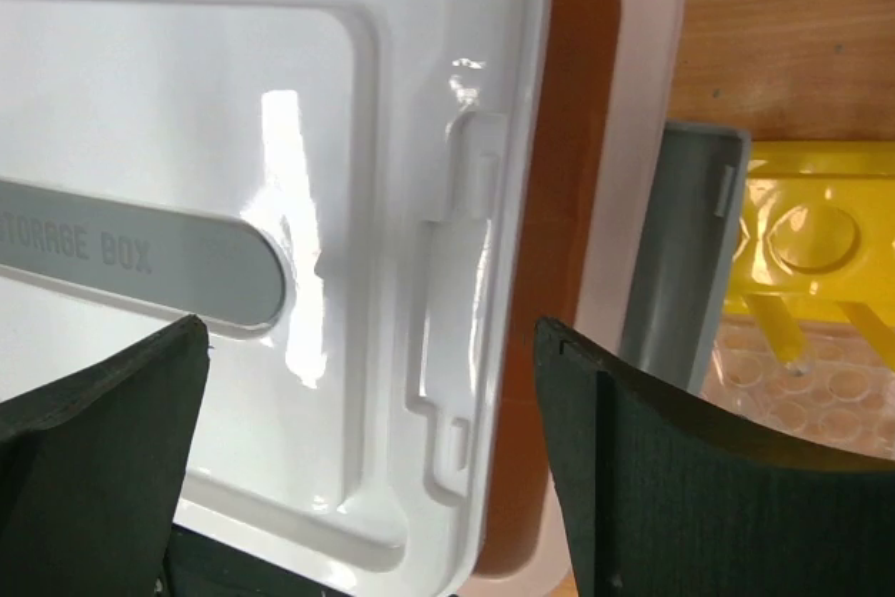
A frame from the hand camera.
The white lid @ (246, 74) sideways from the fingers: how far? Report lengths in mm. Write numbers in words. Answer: Left by thirty-four millimetres.
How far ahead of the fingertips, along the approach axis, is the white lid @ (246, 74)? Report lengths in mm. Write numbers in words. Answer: Sixty-one millimetres.
